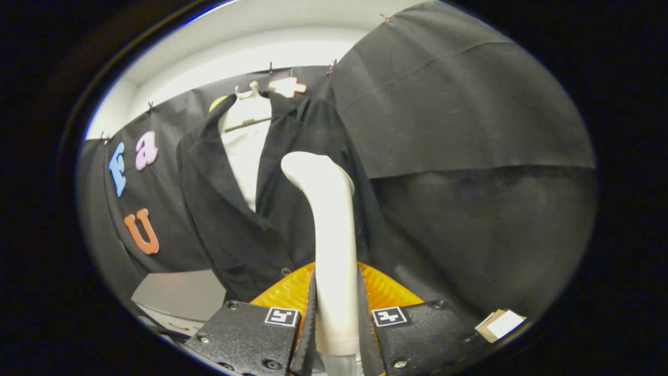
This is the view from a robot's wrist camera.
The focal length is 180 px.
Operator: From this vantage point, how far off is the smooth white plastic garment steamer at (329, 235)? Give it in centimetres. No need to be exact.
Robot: Around 12 centimetres.
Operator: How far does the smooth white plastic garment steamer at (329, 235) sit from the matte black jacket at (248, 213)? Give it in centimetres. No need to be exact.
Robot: Around 22 centimetres.
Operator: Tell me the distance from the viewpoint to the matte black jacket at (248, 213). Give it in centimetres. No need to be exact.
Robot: Around 28 centimetres.
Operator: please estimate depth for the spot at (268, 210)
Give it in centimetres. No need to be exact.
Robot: Around 32 centimetres.
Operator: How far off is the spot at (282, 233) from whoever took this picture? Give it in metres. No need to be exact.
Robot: Around 0.32 metres.
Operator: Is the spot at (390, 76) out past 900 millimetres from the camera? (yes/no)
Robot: No.
